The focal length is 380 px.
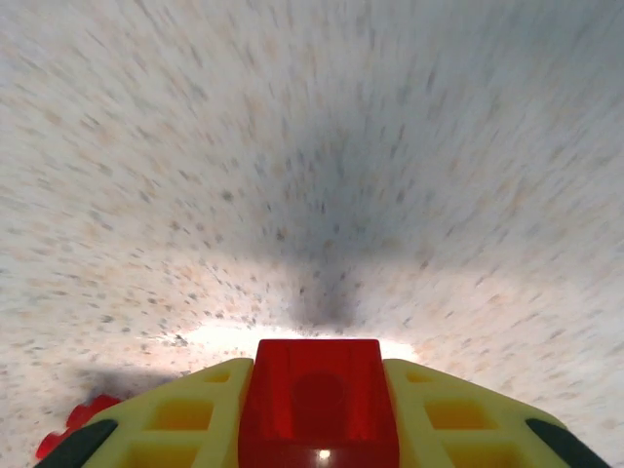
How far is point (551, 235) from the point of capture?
5.44 inches

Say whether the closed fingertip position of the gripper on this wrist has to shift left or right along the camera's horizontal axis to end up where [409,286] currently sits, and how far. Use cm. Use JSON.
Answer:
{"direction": "right", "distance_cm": 3.5}

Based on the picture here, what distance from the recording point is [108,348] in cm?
15.4

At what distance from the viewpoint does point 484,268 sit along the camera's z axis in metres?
0.142

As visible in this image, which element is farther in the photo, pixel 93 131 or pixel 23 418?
pixel 23 418

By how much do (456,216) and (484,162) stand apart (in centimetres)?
2.1

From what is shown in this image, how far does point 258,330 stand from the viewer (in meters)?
0.150

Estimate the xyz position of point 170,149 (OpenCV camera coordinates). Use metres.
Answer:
(-0.051, -0.032, 0.137)

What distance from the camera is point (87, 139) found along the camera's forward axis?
5.39 inches

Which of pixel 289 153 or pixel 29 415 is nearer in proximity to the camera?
pixel 289 153

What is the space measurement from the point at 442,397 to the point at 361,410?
0.018m

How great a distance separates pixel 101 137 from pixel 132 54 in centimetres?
3.1

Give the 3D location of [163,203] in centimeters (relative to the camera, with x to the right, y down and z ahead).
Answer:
(-5.5, -1.3, 14.1)

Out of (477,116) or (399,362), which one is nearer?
(399,362)

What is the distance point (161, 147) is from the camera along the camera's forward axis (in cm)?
13.7

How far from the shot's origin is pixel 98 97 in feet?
0.439

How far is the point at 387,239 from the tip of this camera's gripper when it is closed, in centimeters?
6.4

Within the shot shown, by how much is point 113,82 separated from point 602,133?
0.560 feet

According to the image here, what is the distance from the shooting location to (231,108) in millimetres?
133

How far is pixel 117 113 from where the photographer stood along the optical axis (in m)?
0.135

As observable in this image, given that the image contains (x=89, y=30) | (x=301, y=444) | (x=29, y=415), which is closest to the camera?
(x=301, y=444)

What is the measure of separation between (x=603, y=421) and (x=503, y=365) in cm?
4.9

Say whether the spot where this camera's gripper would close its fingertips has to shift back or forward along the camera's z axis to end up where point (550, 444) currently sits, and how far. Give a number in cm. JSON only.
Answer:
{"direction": "back", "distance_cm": 3.7}

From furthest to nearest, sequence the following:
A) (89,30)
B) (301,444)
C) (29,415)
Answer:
1. (29,415)
2. (89,30)
3. (301,444)

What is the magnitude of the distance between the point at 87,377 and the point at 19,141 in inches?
3.79

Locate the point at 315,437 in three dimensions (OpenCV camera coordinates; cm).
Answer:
(0.0, 4.0, 7.6)

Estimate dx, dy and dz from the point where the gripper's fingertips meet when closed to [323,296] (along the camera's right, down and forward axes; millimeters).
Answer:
(2, -12, 53)
